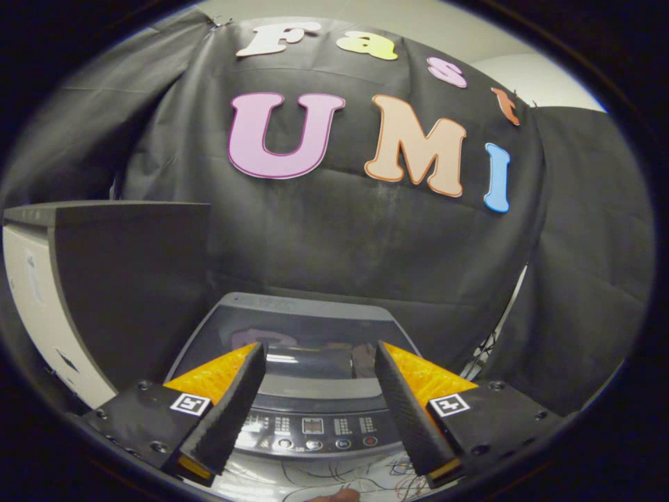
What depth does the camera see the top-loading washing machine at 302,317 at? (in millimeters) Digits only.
420

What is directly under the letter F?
The large letter U.

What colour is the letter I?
The letter I is blue.

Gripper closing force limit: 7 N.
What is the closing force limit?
The gripper's closing force limit is 7 N.

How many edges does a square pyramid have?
A square pyramid has eight edges.

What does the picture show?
A two-fingered gripper reaches towards a grey top-loading washing machine in front of a black curtain with colourful letters spelling "Fast UMI".

